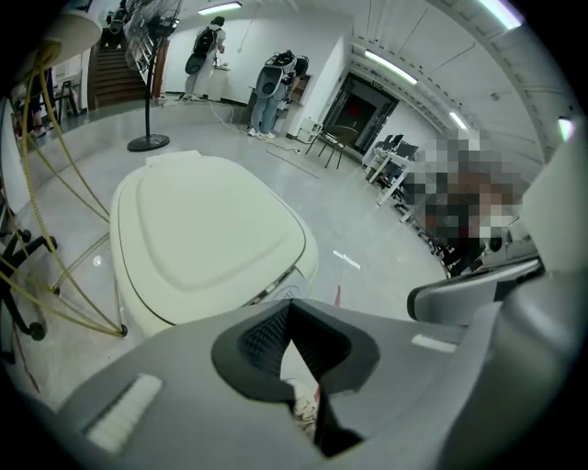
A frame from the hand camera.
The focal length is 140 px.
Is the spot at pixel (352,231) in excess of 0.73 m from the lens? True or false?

True

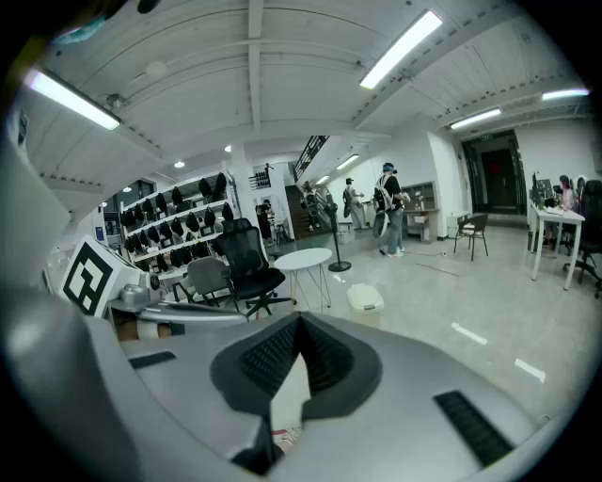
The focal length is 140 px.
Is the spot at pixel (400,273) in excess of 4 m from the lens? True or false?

False

